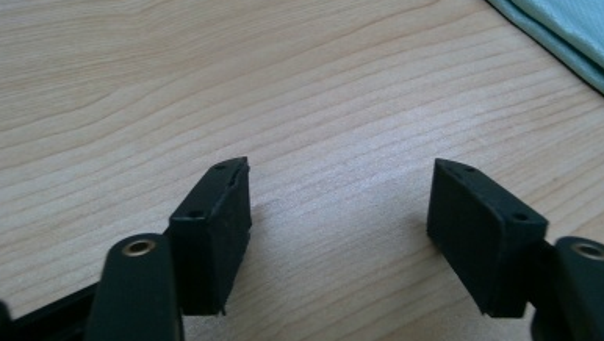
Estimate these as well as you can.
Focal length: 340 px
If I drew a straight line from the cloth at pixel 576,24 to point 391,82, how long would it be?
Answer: About 8.7 cm.
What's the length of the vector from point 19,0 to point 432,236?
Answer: About 21.7 cm.
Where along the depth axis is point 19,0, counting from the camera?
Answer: About 16.7 cm.
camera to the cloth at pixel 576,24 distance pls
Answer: About 14.3 cm.
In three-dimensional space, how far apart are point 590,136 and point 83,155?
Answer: About 18.5 cm.
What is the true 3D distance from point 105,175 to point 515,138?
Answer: About 14.7 cm.
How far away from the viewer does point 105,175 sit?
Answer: About 11.7 cm.
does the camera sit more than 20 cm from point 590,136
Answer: No.
